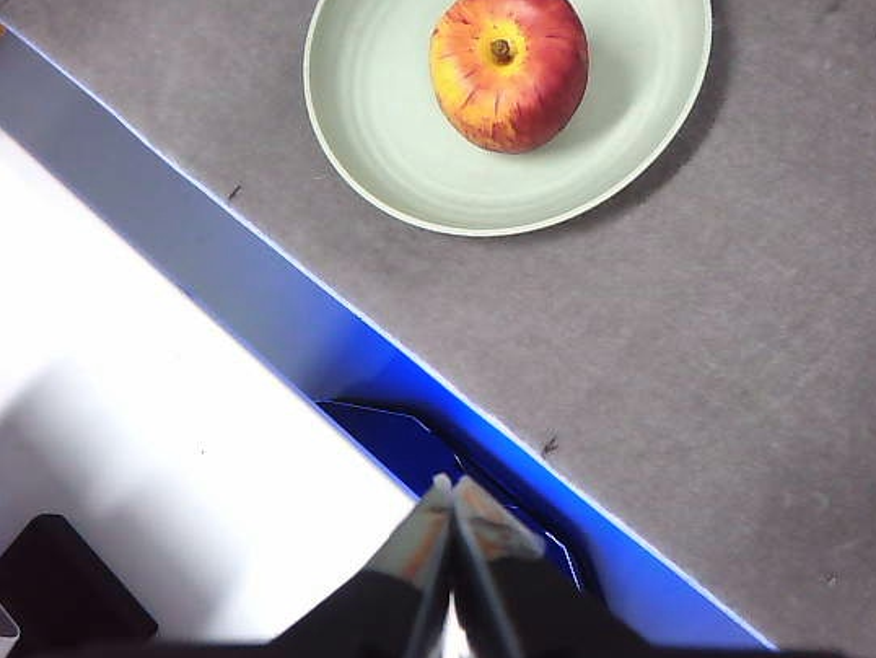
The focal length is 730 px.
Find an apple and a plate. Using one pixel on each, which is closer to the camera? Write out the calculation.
Apple: at (508, 61), depth ≈ 31.7 cm
Plate: at (376, 119), depth ≈ 39.6 cm
Depths: 31.7 < 39.6
Closer: apple
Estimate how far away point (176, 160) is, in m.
0.418
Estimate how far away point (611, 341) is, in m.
0.346
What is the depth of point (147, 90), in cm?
43.2
